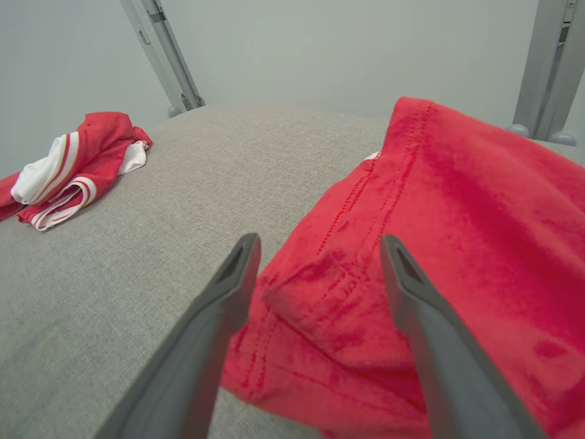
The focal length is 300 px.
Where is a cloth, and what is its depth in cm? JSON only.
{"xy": [96, 153], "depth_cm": 33.9}
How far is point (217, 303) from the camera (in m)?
0.08
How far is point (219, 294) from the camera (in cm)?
8.0
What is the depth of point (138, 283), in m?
0.21
